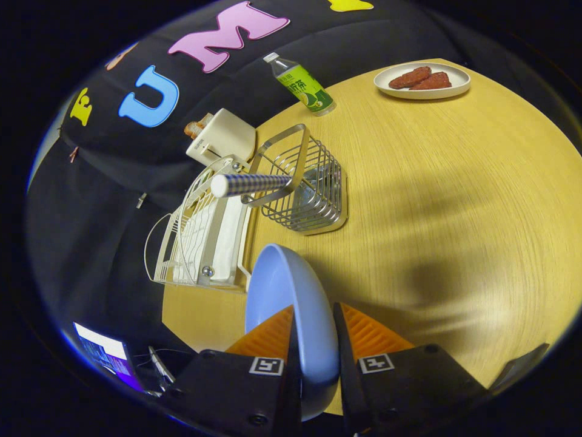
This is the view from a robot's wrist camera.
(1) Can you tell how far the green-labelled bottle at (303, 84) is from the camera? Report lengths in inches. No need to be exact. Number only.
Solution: 12
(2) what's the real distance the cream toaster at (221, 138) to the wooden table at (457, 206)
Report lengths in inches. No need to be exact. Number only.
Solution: 19
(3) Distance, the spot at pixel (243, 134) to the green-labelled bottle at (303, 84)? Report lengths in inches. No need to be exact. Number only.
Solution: 10
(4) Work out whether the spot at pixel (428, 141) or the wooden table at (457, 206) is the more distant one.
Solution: spot at pixel (428, 141)
